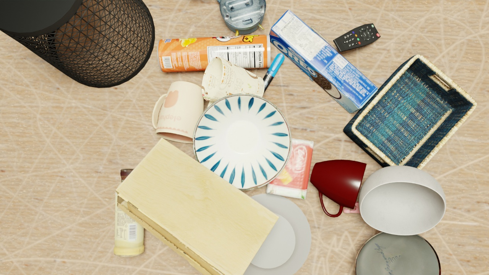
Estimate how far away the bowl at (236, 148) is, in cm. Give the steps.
Edge pixels: (193, 141), (291, 141)
True span ≈ 18.4 cm
Span in the image = 291 - 193 = 98 px
Focal length ≈ 350 px
Depth = focal length · true span / span in the image = 350 · 18.4 / 98 = 65.7 cm
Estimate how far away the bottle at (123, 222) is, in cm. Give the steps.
Edge pixels: (129, 168), (129, 256)
True span ≈ 16.8 cm
Span in the image = 256 - 168 = 88 px
Depth = focal length · true span / span in the image = 350 · 16.8 / 88 = 66.8 cm
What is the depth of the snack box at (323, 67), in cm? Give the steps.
Edge pixels: (277, 21), (366, 103)
True span ≈ 23.2 cm
Span in the image = √((366 - 277)² + (103 - 21)²) = 121 px
Depth = focal length · true span / span in the image = 350 · 23.2 / 121 = 67.1 cm
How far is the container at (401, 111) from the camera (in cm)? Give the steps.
Edge pixels: (447, 75), (373, 158)
True span ≈ 20.7 cm
Span in the image = √((447 - 373)² + (158 - 75)²) = 111 px
Depth = focal length · true span / span in the image = 350 · 20.7 / 111 = 65.3 cm
